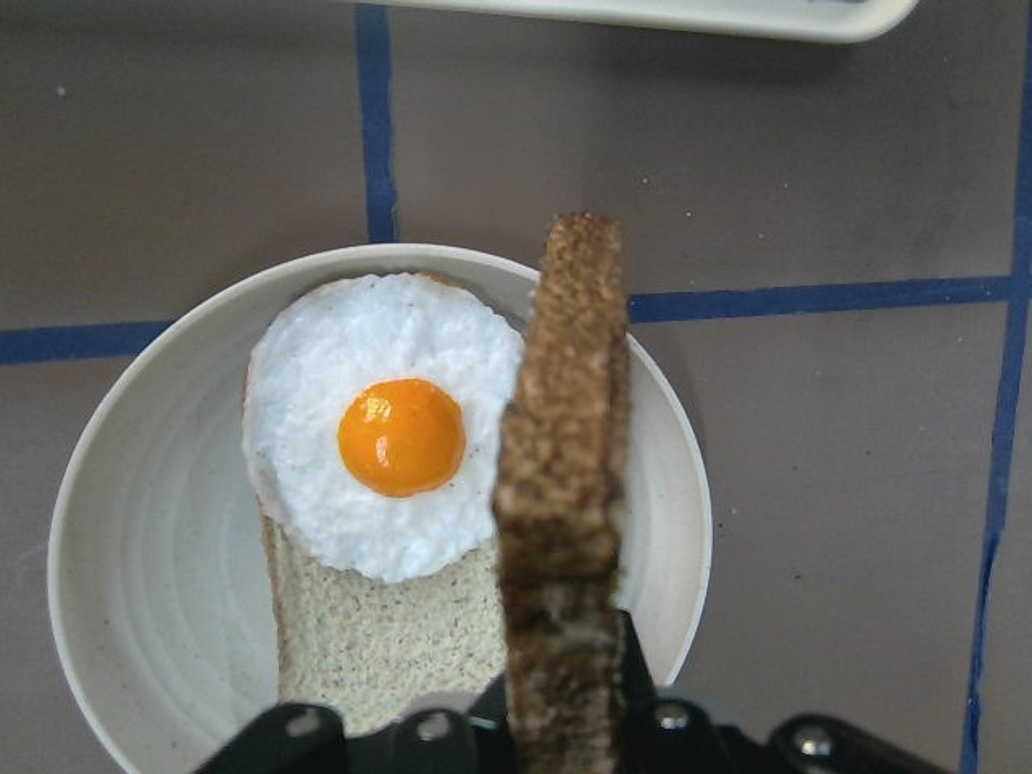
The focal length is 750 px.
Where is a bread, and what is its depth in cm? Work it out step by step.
Pixel: (565, 423)
Edges: (494, 492), (621, 495)
Apparent span = √((621 - 494)² + (495 - 492)²) = 127 px
Actual span ≈ 1.5 cm
Distance from the camera = focal length · actual span / apparent span = 750 · 1.5 / 127 = 8.9 cm
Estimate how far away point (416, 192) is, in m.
0.235
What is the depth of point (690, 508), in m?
0.250
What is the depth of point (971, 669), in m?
0.323
